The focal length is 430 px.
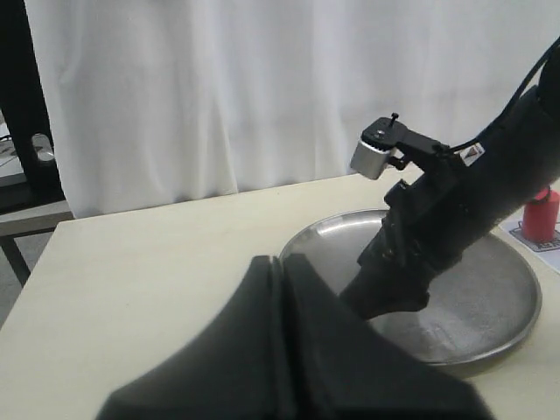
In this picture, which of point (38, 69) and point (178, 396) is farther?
point (38, 69)

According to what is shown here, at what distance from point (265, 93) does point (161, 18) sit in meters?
0.174

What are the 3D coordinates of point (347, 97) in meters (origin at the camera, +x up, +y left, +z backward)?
(0.146, -0.109, -0.676)

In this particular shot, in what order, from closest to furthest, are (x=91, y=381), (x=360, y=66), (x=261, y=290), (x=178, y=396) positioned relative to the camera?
(x=178, y=396) → (x=261, y=290) → (x=91, y=381) → (x=360, y=66)

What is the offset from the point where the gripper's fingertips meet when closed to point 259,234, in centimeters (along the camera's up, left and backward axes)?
(-2.7, 2.7, -45.9)

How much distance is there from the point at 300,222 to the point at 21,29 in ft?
1.601

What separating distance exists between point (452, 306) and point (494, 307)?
0.037 m

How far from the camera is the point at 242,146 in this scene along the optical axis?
676mm

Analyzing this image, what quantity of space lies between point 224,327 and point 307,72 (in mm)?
601

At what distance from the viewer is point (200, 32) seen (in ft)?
1.893

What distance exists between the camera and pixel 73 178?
0.637m

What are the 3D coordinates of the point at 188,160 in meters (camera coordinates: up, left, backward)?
(0.046, 0.138, -0.661)

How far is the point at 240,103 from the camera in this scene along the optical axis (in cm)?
64.4

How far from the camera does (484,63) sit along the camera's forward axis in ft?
2.281

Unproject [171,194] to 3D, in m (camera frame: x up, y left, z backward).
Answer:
(-0.006, 0.170, -0.684)

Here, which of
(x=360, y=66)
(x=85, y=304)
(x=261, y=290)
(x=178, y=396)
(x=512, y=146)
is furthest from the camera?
(x=360, y=66)

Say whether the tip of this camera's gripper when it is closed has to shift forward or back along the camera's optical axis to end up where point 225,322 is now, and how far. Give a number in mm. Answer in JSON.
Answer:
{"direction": "back", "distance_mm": 39}

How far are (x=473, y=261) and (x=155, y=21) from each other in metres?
0.485

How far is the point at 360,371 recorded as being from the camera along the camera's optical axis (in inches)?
2.45

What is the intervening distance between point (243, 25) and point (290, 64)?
0.285 feet

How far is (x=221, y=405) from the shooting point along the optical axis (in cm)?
5.1

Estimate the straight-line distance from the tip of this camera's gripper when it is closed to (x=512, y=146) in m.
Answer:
0.231

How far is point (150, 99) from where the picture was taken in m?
0.608

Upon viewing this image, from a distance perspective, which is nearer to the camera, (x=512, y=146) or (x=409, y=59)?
(x=512, y=146)

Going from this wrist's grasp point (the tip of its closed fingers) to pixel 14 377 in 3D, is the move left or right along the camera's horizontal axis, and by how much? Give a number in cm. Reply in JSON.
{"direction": "left", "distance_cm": 23.4}

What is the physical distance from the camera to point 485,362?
1.133 ft
